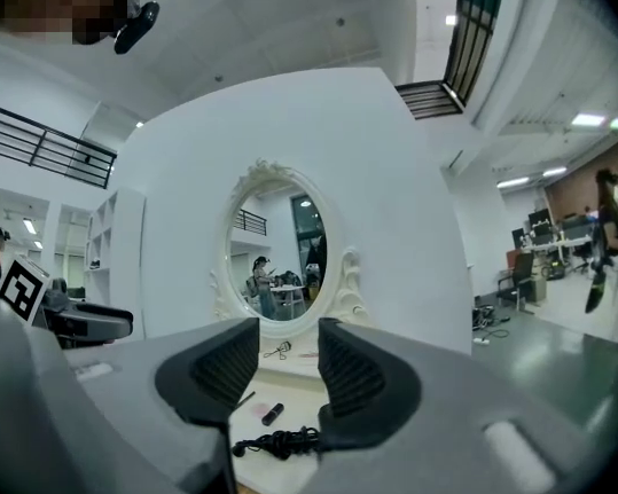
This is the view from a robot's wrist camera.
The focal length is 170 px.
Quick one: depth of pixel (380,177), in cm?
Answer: 57.6 cm
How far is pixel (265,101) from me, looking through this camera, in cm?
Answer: 75.8 cm
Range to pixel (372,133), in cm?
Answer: 59.5 cm
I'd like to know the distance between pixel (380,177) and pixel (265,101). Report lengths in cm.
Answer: 77.5 cm
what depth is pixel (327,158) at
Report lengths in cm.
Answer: 62.9 cm
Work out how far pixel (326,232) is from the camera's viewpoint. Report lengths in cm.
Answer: 59.2 cm
